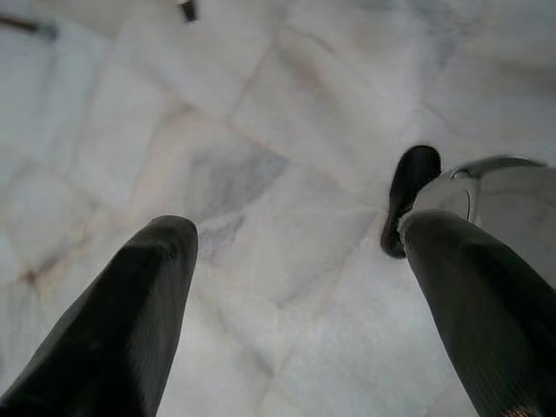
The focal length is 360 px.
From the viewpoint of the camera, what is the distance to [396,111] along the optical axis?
23.38 inches

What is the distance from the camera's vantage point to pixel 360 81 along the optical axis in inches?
23.52

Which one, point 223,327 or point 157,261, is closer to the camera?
point 157,261

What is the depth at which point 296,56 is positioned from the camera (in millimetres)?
608

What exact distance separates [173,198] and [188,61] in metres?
0.253

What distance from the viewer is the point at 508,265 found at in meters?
0.066

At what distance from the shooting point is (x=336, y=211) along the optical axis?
626mm

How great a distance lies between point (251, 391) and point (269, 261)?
0.264m

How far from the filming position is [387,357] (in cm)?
63.5

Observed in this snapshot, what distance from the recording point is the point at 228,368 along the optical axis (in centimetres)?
69.0

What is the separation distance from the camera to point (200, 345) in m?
0.693

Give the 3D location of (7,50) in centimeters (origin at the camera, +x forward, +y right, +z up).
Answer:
(80.5, -62.7, 36.3)

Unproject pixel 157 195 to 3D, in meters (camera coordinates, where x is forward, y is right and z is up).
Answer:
(0.674, -0.236, 0.026)

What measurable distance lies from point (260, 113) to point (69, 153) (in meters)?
0.417

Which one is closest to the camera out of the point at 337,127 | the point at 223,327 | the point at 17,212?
the point at 337,127

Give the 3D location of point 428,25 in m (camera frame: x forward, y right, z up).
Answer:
(0.571, 0.241, 0.299)

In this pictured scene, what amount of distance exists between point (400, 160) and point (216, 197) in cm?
33.5

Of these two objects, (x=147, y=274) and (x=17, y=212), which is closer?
(x=147, y=274)

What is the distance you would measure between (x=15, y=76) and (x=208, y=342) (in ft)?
2.431

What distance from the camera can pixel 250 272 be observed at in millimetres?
662

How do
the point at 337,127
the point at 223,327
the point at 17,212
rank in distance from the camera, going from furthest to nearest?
the point at 17,212 > the point at 223,327 > the point at 337,127

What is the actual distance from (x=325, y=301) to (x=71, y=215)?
54.3cm

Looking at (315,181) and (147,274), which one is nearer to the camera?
(147,274)
